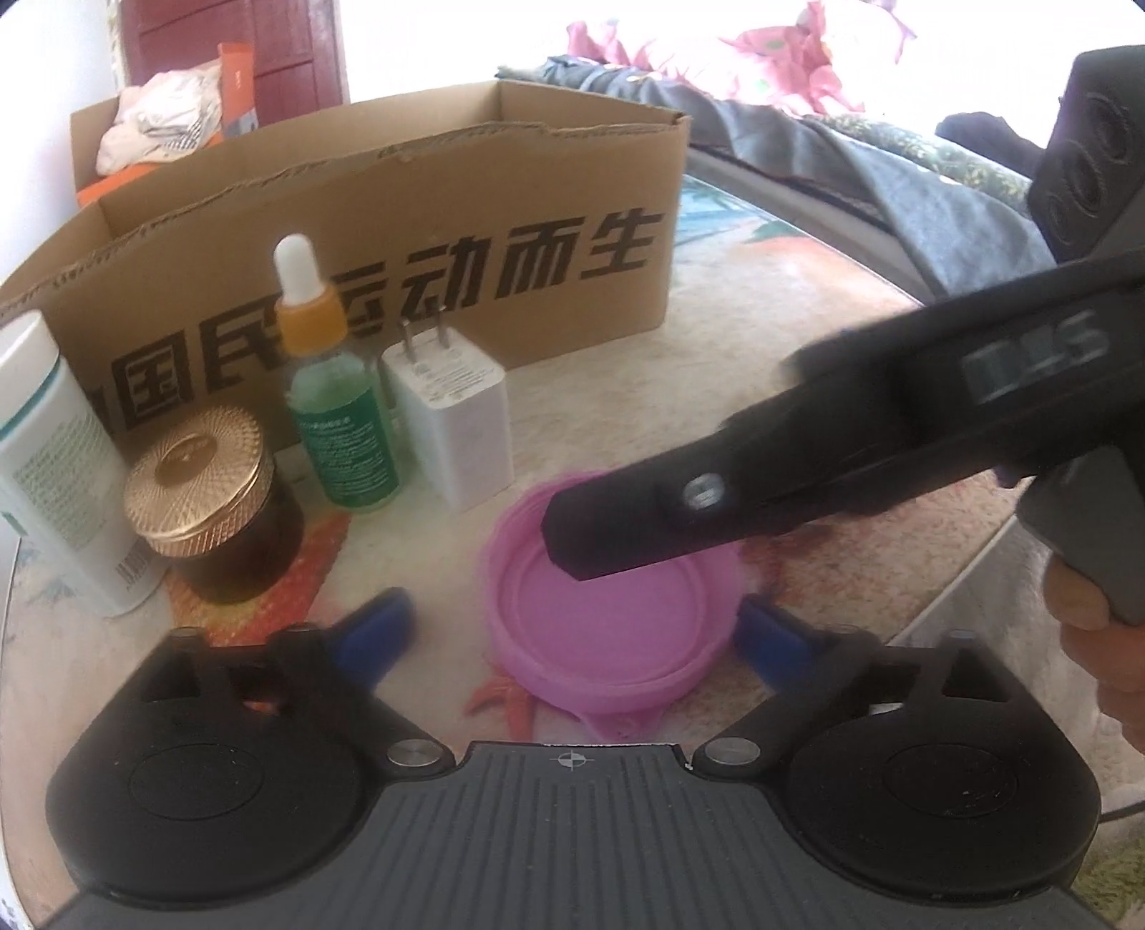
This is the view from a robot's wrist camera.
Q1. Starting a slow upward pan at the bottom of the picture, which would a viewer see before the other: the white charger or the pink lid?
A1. The pink lid

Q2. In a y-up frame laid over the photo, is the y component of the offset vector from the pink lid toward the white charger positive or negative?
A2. Positive

